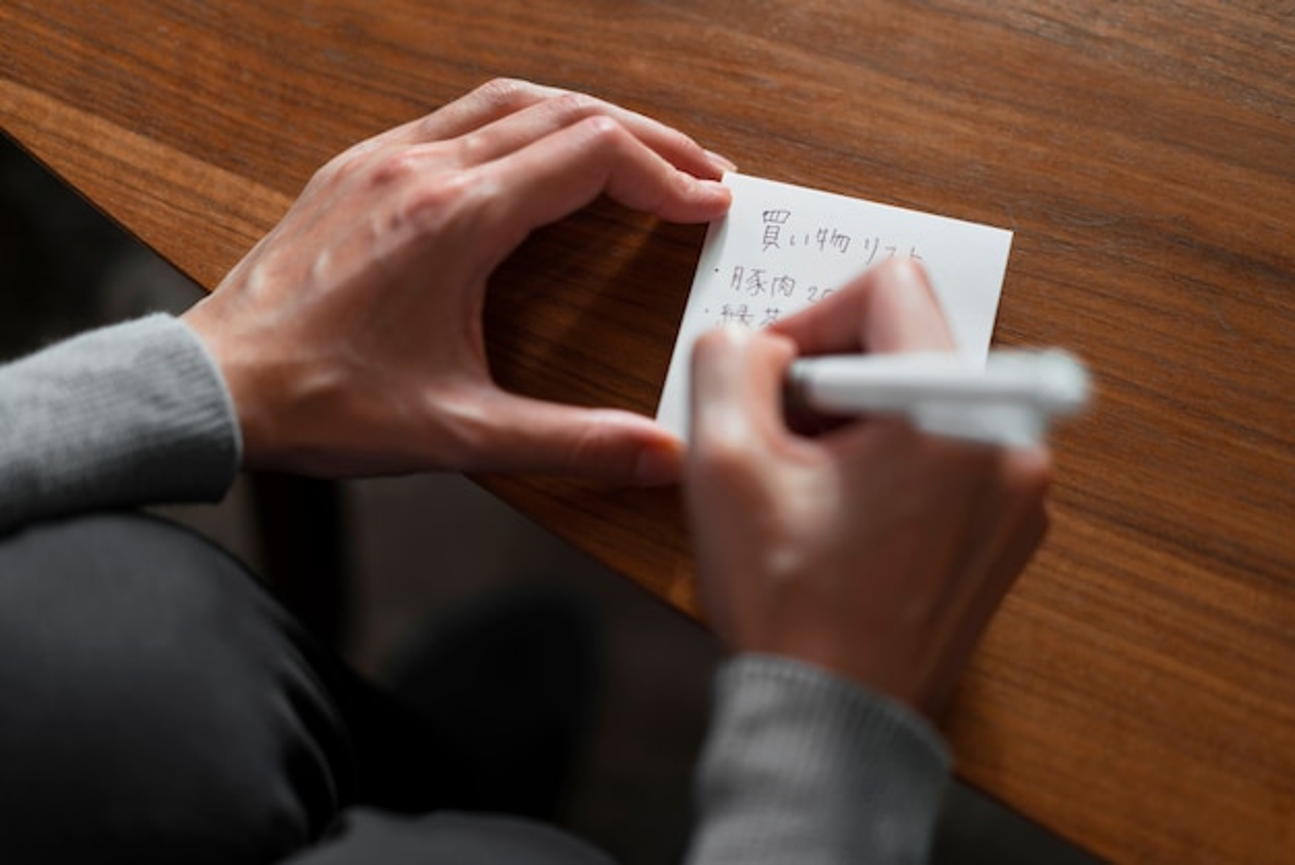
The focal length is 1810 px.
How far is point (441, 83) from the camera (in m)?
0.569
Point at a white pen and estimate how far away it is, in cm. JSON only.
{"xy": [948, 390], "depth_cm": 42.6}
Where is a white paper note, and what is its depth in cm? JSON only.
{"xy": [826, 257], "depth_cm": 53.4}
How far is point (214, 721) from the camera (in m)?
0.484
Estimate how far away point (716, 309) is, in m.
0.533
